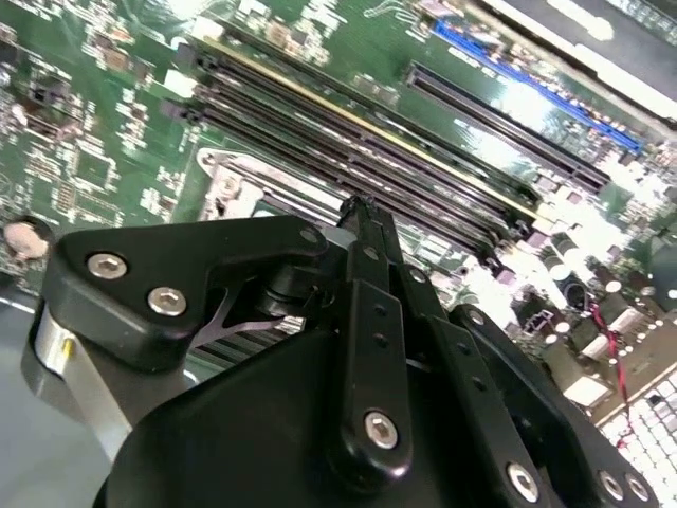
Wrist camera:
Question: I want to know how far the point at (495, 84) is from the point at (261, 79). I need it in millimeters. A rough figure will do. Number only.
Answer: 89

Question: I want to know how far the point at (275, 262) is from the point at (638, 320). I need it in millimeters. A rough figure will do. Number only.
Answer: 177

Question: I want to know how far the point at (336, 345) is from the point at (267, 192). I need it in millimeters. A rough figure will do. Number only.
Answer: 109

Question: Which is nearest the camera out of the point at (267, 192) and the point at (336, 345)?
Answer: point at (336, 345)

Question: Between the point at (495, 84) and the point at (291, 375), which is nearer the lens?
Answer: point at (291, 375)

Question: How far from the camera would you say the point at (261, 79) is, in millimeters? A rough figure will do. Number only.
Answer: 158

